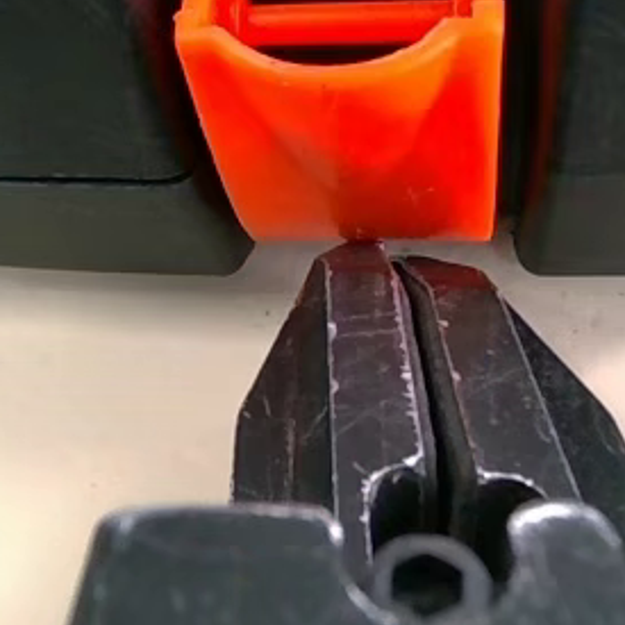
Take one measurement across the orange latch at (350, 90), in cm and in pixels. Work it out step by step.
Physical size ≈ 2.6 cm
Edges: (189, 90), (501, 90)
Size in pixels = 501 - 189 = 312 px
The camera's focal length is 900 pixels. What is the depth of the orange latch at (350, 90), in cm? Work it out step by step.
Distance from the camera = focal length · physical size / size in pixels = 900 · 2.6 / 312 = 7.5 cm
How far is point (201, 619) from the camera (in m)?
0.049
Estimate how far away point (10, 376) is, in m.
0.121
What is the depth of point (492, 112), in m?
0.077
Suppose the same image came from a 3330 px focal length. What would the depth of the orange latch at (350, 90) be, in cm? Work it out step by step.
Distance from the camera = focal length · physical size / size in pixels = 3330 · 2.6 / 312 = 27.8 cm
